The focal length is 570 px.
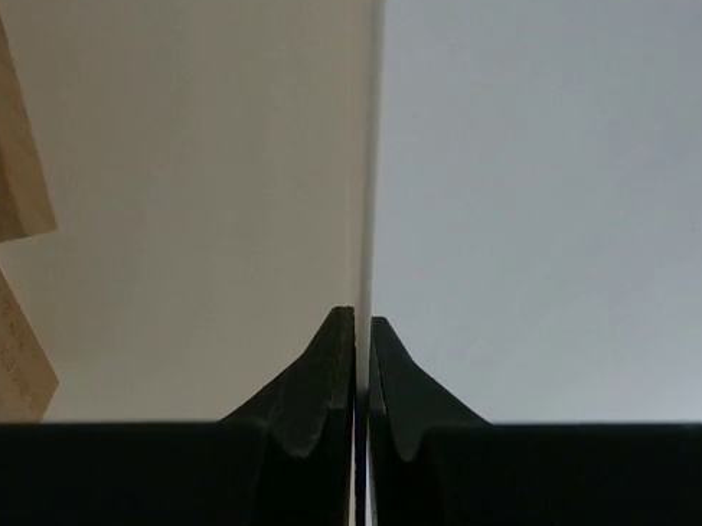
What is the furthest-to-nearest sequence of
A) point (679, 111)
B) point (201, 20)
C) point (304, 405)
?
point (679, 111) → point (201, 20) → point (304, 405)

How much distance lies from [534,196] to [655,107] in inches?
5.87

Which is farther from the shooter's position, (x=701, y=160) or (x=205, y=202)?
(x=701, y=160)

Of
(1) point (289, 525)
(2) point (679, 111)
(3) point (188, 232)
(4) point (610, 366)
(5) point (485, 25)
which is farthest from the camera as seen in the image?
(4) point (610, 366)

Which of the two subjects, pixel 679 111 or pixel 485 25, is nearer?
pixel 485 25

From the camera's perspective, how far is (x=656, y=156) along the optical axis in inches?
23.26

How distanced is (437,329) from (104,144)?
0.55 m

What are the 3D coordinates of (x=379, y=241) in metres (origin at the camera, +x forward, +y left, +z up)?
(0.641, -0.033, 0.025)

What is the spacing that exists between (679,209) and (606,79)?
0.611 ft

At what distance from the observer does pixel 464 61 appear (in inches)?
21.41

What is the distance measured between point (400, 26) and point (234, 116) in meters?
0.37

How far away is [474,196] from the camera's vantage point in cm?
62.0

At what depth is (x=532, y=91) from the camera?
0.56 metres

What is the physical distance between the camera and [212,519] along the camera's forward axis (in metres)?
0.03

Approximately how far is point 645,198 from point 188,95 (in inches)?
22.23

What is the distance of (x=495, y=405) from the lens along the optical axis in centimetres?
79.2

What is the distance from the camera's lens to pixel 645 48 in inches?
20.96

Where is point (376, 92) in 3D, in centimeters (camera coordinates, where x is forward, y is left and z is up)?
(55.2, -2.6, 16.8)

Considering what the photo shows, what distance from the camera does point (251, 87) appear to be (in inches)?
8.09

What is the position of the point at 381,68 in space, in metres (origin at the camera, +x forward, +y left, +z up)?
(0.538, -0.029, 0.188)

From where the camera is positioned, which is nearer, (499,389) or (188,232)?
(188,232)

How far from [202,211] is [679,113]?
21.36 inches

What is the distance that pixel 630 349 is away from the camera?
2.423 ft
